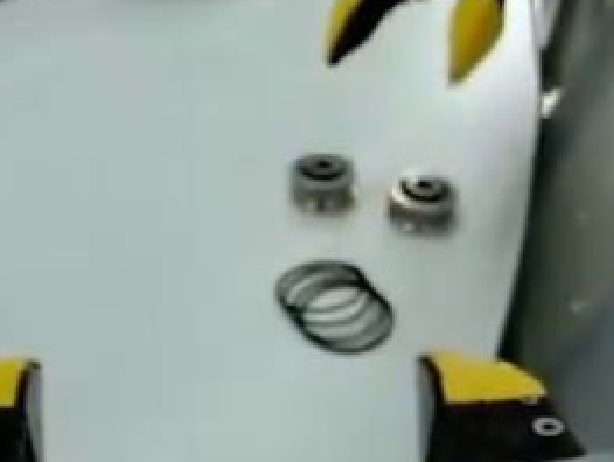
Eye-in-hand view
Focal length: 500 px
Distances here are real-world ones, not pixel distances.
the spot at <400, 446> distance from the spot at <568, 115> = 31.0 cm
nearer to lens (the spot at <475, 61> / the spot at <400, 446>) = the spot at <400, 446>
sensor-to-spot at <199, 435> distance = 18.3 cm
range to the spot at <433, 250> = 26.9 cm
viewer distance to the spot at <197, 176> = 33.0 cm
